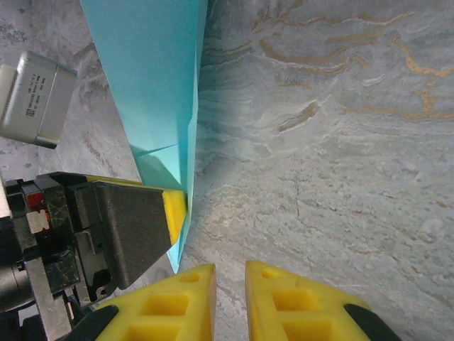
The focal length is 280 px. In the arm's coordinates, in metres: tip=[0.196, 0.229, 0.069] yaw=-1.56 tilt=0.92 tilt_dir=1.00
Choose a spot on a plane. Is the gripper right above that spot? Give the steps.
Plane: pixel (157, 79)
Going straight down, the gripper lands at: (317, 245)
Error right in the picture: about -0.084 m
Error up in the picture: about 0.093 m
Picture right, in the arm's axes = (cos(yaw), sin(yaw)) = (cos(-1.56), sin(-1.56)) = (0.011, -1.000)
Picture up, in the arm's axes = (-sin(yaw), cos(yaw)) = (1.000, 0.011)
Move = error right * picture right + error up * picture up = -0.084 * (0.011, -1.000) + 0.093 * (1.000, 0.011) = (0.092, 0.085) m
Goal = tip + move = (0.196, 0.229) + (0.092, 0.085) = (0.288, 0.314) m
Length of the move = sqrt(0.092^2 + 0.085^2) = 0.125 m
Lined up (within 0.02 m)? 0.125 >= 0.02, so no
